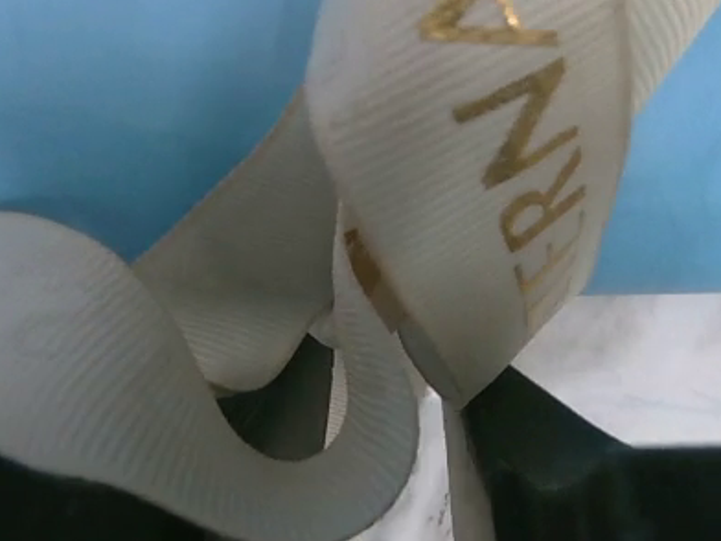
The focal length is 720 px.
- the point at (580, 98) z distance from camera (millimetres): 72
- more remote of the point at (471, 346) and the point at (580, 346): point at (580, 346)
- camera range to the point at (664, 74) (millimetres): 80
